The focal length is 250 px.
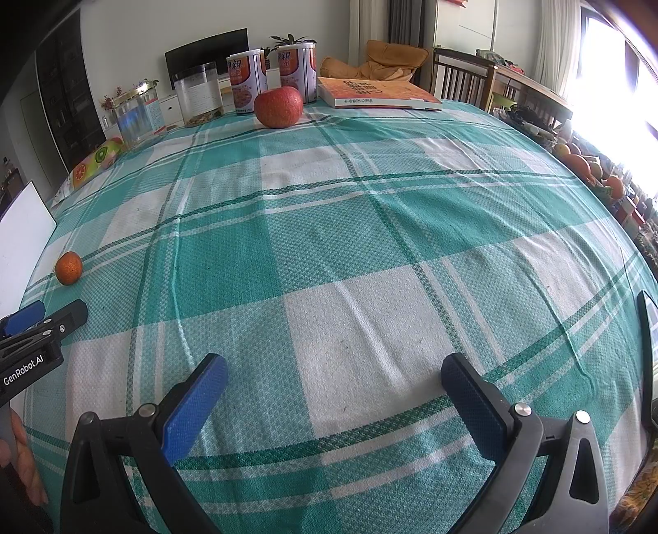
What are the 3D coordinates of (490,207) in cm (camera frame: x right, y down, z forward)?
(13.7, -6.5, 18.3)

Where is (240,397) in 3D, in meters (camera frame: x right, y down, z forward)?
(-0.041, 0.051, 0.100)

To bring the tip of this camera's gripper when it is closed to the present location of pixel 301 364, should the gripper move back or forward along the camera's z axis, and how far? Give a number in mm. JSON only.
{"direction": "back", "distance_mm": 19}

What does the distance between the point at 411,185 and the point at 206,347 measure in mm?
191

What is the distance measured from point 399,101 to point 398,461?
1.510 ft

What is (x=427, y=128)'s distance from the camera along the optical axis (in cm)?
28.6

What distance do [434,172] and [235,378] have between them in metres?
0.232

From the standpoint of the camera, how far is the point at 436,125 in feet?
0.979

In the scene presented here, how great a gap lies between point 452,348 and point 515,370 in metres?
0.041

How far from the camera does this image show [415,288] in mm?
135

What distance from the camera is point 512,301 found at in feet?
0.418

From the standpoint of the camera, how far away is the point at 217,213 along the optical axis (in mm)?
176

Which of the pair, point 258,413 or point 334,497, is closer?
point 334,497

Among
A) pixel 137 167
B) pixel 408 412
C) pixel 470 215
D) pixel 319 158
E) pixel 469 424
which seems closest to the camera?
pixel 469 424

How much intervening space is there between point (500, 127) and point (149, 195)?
1.960 ft

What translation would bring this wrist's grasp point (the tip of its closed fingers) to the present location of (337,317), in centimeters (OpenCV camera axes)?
(0.1, -1.9, -0.4)

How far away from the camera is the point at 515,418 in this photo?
0.056 m

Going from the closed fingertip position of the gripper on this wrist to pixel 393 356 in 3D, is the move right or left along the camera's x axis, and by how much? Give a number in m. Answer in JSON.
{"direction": "right", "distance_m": 0.027}

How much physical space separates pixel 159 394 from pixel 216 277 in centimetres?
7.6

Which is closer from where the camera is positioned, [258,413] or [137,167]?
[258,413]

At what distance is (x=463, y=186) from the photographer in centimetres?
20.0

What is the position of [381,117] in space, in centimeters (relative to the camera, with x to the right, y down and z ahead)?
(7.1, -24.2, 30.9)

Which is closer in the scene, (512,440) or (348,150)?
(512,440)

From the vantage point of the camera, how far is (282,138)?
0.859 ft

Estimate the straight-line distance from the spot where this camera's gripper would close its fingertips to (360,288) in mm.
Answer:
37

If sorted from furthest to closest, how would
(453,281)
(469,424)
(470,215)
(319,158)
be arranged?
(319,158), (470,215), (453,281), (469,424)

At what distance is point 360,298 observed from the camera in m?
0.131
